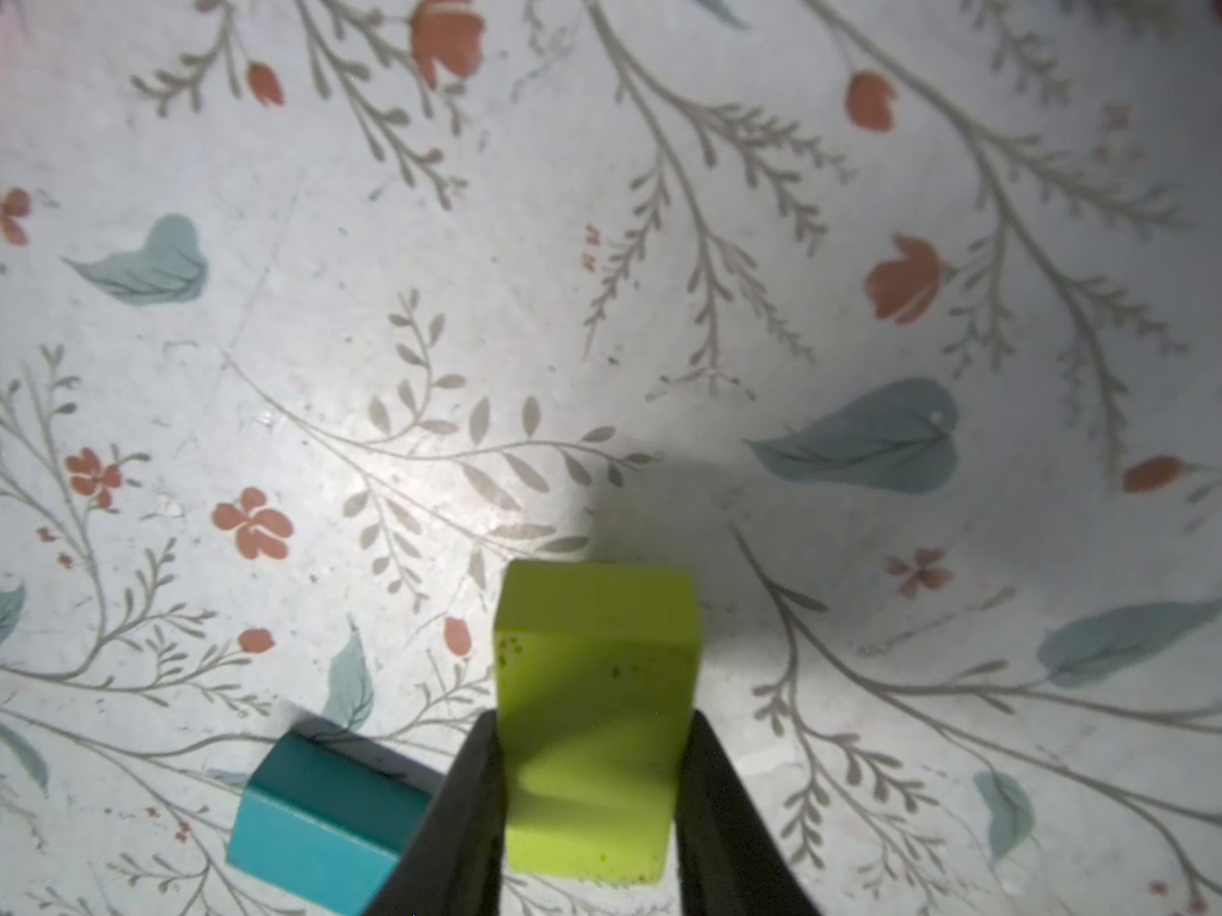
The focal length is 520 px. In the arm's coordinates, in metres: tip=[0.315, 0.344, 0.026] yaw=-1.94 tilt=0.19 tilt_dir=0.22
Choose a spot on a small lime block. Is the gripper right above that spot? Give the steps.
Small lime block: at (597, 650)
Where the gripper would land: (599, 741)
Error right in the image ≈ 0.002 m
Error up in the image ≈ 0.029 m
Image right, in the arm's axes = (cos(yaw), sin(yaw)) = (cos(-1.94), sin(-1.94)) = (-0.361, -0.933)
Image up, in the arm's axes = (-sin(yaw), cos(yaw)) = (0.933, -0.361)
Move = error right × image right + error up × image up = 0.002 × (-0.361, -0.933) + 0.029 × (0.933, -0.361) = (0.026, -0.012) m
New position = tip + move = (0.315, 0.344) + (0.026, -0.012) = (0.341, 0.332) m
Distance to move = √(0.026² + (-0.012)²) = 0.029 m
Lined up (within 0.02 m)? 0.029 ≥ 0.02, so no
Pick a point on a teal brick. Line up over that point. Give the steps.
Teal brick: at (330, 809)
Where the gripper would land: (599, 741)
Error right in the image ≈ -0.061 m
Error up in the image ≈ -0.032 m
Image right, in the arm's axes = (cos(yaw), sin(yaw)) = (cos(-1.94), sin(-1.94)) = (-0.361, -0.933)
Image up, in the arm's axes = (-sin(yaw), cos(yaw)) = (0.933, -0.361)
Move = error right × image right + error up × image up = -0.061 × (-0.361, -0.933) + (-0.032) × (0.933, -0.361) = (-0.008, 0.068) m
New position = tip + move = (0.315, 0.344) + (-0.008, 0.068) = (0.307, 0.412) m
Distance to move = √((-0.008)² + 0.068²) = 0.068 m
Lined up before moving (within 0.02 m)? 0.068 ≥ 0.02, so no
